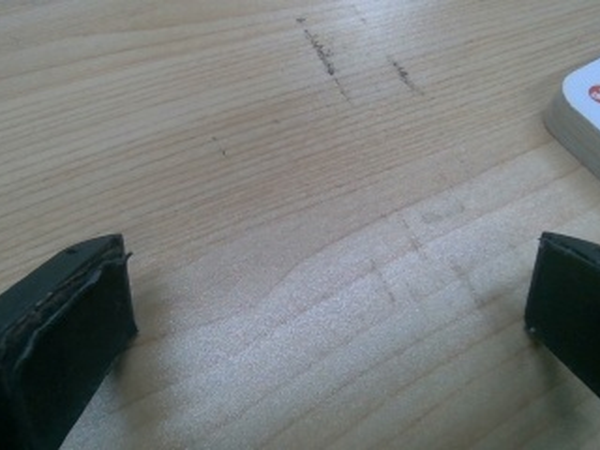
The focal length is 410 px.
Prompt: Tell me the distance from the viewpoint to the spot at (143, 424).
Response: Somewhere near 86 millimeters.

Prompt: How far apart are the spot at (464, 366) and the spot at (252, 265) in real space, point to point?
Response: They're about 55 millimeters apart.

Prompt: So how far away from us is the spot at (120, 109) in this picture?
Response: Somewhere near 123 millimeters.

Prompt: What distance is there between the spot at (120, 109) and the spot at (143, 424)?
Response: About 90 millimeters, straight-line.

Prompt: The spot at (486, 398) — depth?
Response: Roughly 90 millimeters from the viewpoint.

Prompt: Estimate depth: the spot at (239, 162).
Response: Somewhere near 115 millimeters.

